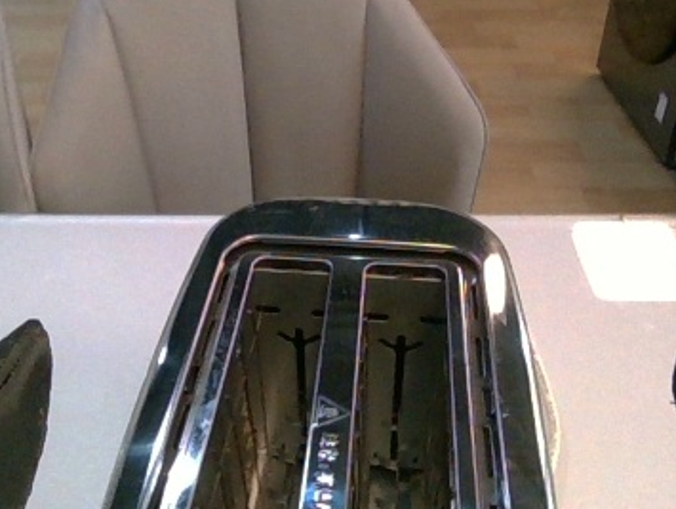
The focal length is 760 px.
Depth reading at the toaster at x=330, y=429? Roughly is fine. Write numbers in words. -> Twenty-eight centimetres
Depth of pixel x=151, y=443 from the viewer? Roughly is fine. Write numbers in words. -> Twenty-seven centimetres
Assess if pixel x=404, y=61 is at a larger distance from the camera than pixel x=524, y=368. Write 1 for yes and 0 for no. -> 1
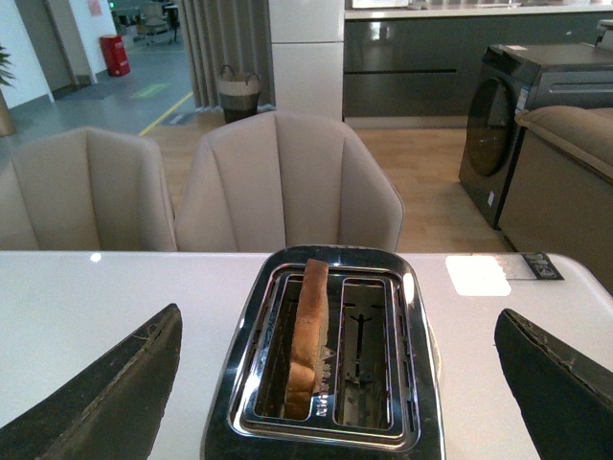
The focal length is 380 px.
Depth reading at pixel x=585, y=291? Roughly is fine. Write numbers in words. -> Sixty-one centimetres
Depth of pixel x=323, y=417 from the viewer? Roughly is fine. Write numbers in words. -> Twenty-three centimetres
Assess if pixel x=504, y=284 is at a larger distance from the camera than the toaster at x=329, y=356. Write 1 for yes and 0 for no. -> 1
